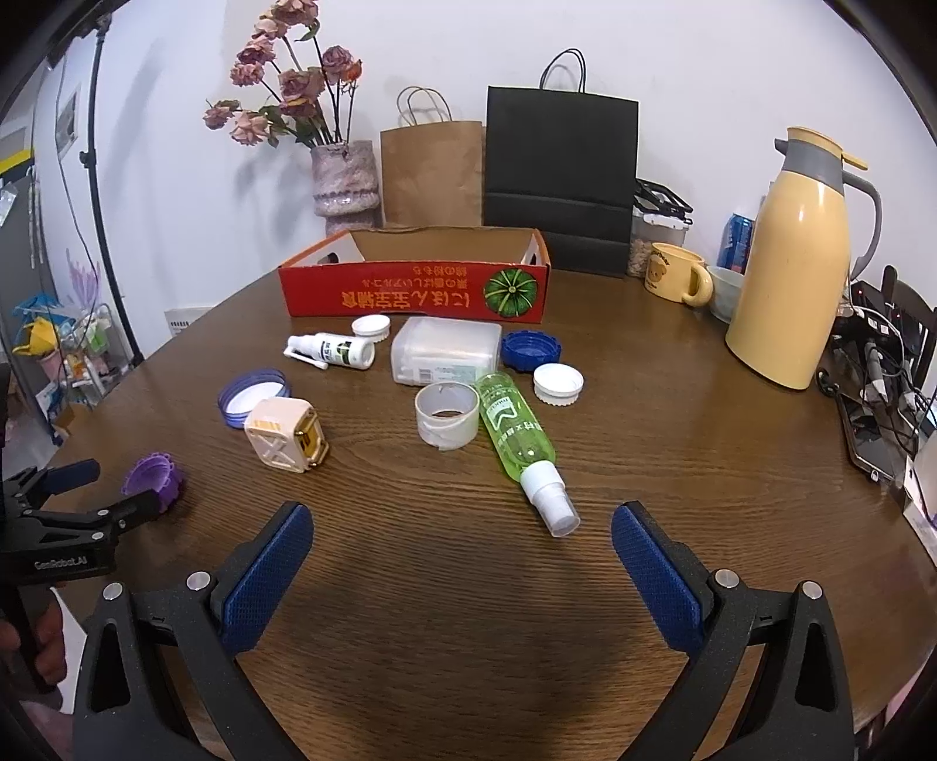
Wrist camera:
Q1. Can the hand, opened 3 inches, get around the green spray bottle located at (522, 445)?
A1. yes

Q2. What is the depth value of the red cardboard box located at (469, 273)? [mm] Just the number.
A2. 366

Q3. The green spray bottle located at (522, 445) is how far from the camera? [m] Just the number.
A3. 0.206

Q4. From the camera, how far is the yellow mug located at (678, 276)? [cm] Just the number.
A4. 45.9

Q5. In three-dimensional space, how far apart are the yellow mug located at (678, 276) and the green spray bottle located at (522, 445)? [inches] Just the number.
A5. 17.5

